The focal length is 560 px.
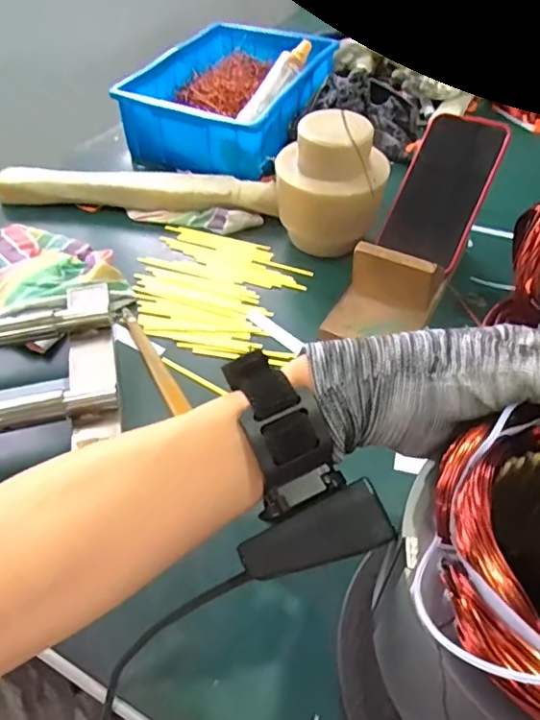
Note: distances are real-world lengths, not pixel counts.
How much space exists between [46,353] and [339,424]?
343 millimetres

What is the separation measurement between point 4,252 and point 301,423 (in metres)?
0.480

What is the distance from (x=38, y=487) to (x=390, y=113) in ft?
2.313

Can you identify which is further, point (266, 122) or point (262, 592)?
point (266, 122)

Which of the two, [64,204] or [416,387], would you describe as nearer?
[416,387]

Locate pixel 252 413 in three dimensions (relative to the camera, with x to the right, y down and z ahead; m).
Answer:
(-0.008, 0.024, 0.254)

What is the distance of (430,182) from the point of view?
559 mm

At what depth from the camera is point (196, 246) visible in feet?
2.022

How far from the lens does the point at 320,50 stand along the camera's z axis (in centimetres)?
76.6

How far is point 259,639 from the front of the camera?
0.354 metres

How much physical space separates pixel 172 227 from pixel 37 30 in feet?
3.490

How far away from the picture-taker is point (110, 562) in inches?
9.16

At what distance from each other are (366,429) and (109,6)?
1586 mm

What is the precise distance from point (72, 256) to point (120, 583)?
0.416m

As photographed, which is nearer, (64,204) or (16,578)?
(16,578)

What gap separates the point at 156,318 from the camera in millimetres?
541

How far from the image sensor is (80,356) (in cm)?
47.6

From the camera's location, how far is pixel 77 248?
0.608m

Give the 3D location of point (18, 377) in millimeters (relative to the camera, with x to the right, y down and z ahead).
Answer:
(-227, 16, 510)

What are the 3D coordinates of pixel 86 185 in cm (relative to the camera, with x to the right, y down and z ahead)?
(-20.8, -19.9, 64.3)

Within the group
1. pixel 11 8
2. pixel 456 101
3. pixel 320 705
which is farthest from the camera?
pixel 11 8

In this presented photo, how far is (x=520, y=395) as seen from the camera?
0.241m

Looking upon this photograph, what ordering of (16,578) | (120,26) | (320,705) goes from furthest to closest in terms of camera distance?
(120,26), (320,705), (16,578)
